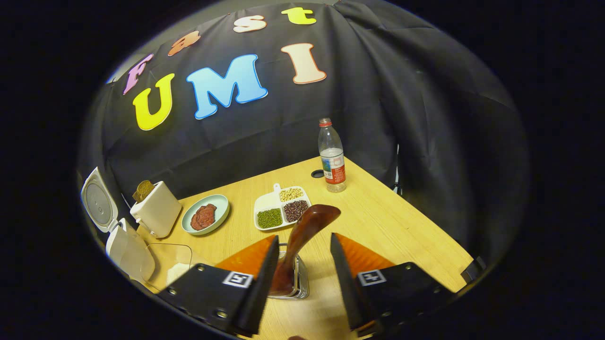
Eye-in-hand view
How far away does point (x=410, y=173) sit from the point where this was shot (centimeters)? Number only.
55.4
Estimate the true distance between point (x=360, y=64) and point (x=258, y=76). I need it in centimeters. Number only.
48.6
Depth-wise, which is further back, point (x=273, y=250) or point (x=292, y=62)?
point (x=292, y=62)
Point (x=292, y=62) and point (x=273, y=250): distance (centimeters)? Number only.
75.9
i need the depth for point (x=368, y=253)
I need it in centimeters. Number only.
9.6
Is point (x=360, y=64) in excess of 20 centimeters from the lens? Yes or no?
Yes
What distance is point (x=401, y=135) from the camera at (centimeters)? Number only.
53.6
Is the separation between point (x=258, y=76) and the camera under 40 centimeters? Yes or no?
No
